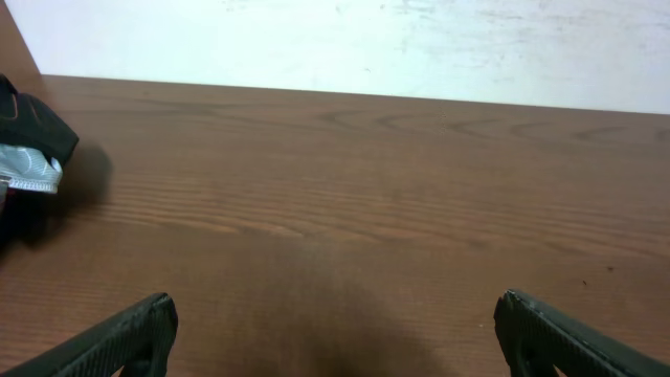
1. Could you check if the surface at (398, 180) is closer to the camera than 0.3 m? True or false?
False.
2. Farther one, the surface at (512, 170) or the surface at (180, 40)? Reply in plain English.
I think the surface at (180, 40).
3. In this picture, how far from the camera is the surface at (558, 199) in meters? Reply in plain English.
Estimated at 0.393 m.
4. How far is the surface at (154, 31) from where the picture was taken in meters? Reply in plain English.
Maybe 0.552 m.
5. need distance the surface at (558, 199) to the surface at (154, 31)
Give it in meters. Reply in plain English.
I'd say 0.639 m.
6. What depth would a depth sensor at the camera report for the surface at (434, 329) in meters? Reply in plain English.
The depth is 0.259 m.
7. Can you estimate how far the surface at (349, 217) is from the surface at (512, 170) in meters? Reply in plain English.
Around 0.235 m, point to point.
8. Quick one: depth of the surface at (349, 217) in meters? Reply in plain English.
Approximately 0.352 m.
